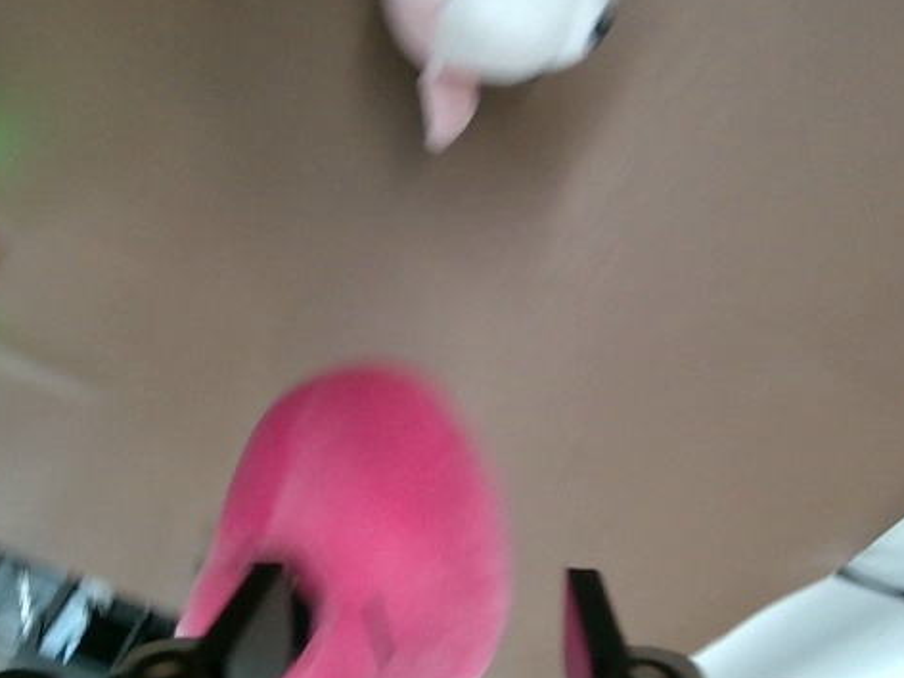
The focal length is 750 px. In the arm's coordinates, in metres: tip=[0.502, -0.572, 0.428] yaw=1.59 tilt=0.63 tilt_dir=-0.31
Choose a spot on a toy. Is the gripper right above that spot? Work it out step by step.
Toy: pixel (380, 527)
Going straight down, the gripper lands at: (438, 585)
Error right in the picture ~ -0.015 m
Error up in the picture ~ 0.010 m
Picture right, in the arm's axes = (cos(yaw), sin(yaw)) = (cos(1.59), sin(1.59)) = (-0.019, 1.000)
Picture up, in the arm's axes = (-sin(yaw), cos(yaw)) = (-1.000, -0.019)
Move = error right * picture right + error up * picture up = -0.015 * (-0.019, 1.000) + 0.010 * (-1.000, -0.019) = (-0.010, -0.015) m
Goal = tip + move = (0.502, -0.572) + (-0.010, -0.015) = (0.492, -0.587) m
Distance to move = sqrt((-0.010)**2 + (-0.015)**2) = 0.018 m
Lined up (within 0.02 m)? 0.018 < 0.02, so yes
